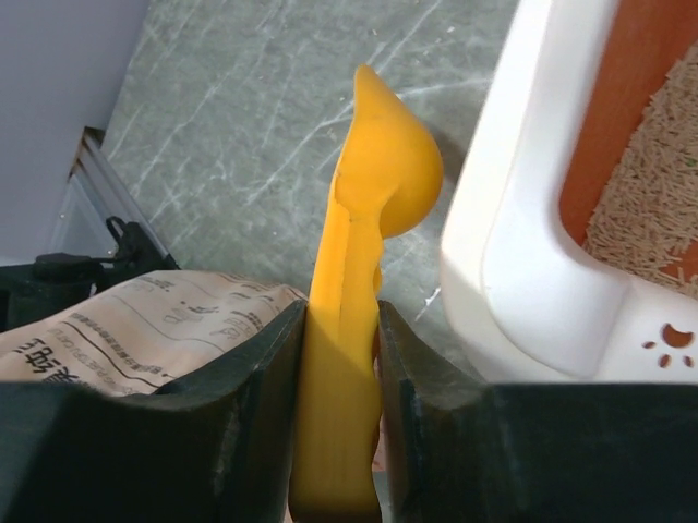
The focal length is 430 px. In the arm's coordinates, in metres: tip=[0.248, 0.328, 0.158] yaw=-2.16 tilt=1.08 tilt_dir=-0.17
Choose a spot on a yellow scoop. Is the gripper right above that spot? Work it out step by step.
Yellow scoop: at (388, 173)
Spot straight below the gripper: (492, 300)
Offset right in the picture ≈ 0.001 m
Offset up in the picture ≈ 0.054 m
Picture right, in the arm's axes = (cos(yaw), sin(yaw)) = (cos(-2.16), sin(-2.16)) = (-0.556, -0.831)
Picture up, in the arm's axes = (-sin(yaw), cos(yaw)) = (0.831, -0.556)
Move = offset right × picture right + offset up × picture up = 0.001 × (-0.556, -0.831) + 0.054 × (0.831, -0.556) = (0.044, -0.031) m
Target = tip + move = (0.248, 0.328) + (0.044, -0.031) = (0.292, 0.297) m
Length of the move = √(0.044² + (-0.031)²) = 0.054 m
Lined up (within 0.02 m)? 0.054 ≥ 0.02, so no
